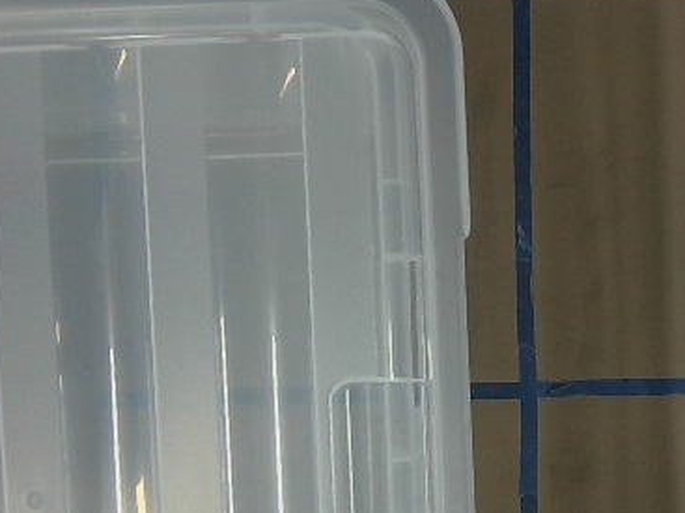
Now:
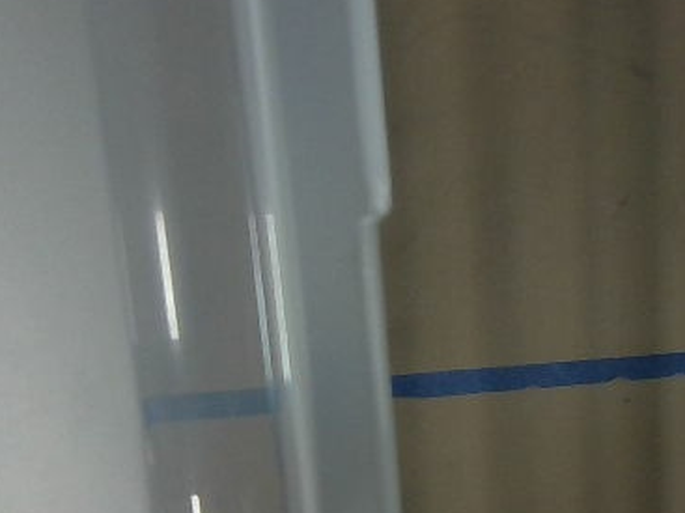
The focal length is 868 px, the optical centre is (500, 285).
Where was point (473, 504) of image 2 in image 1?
[636, 473]
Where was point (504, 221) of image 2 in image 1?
[659, 284]
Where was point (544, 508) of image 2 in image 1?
out of view
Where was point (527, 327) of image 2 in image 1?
[674, 353]
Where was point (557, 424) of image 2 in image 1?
out of view
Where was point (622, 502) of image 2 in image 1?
out of view
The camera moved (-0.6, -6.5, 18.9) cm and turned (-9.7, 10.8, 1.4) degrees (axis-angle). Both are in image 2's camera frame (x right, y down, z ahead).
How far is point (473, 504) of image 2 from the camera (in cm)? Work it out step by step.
In image 1: (636, 473)
Lens distortion: small
Without the rotation = (636, 473) rotated by (9.7, -10.8, -1.4) degrees = (472, 320)
Parallax in y = 320 - 504 = -184 px
Pixels from centre = 320 - 285 = 35 px
Depth = (focal length * move down - pixels from centre * move ahead) / parallax = (868 * (-6.5) - 35 * 18.9) / (-184) = (-5642 - 661.5) / (-184) = -6303.5 / (-184) = 34.3 cm
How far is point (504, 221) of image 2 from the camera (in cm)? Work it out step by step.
In image 1: (659, 284)
Lens distortion: small
Without the rotation = (659, 284) rotated by (9.7, -10.8, -1.4) degrees = (493, 135)
Parallax in y = 135 - 221 = -86 px
Pixels from centre = 135 - 285 = -150 px
Depth = (focal length * move down - pixels from centre * move ahead) / parallax = (868 * (-6.5) - (-150) * 18.9) / (-86) = (-5642 - (-2835)) / (-86) = -2807 / (-86) = 32.6 cm
